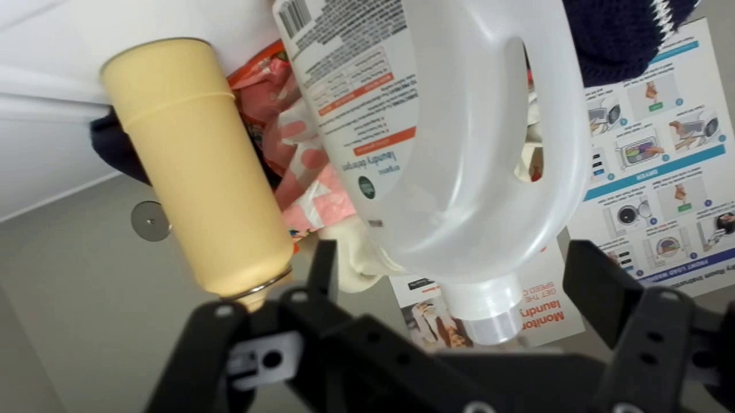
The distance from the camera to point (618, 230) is 97.6 cm.
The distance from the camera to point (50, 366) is 111.4 cm.
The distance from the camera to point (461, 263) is 25.8 cm.
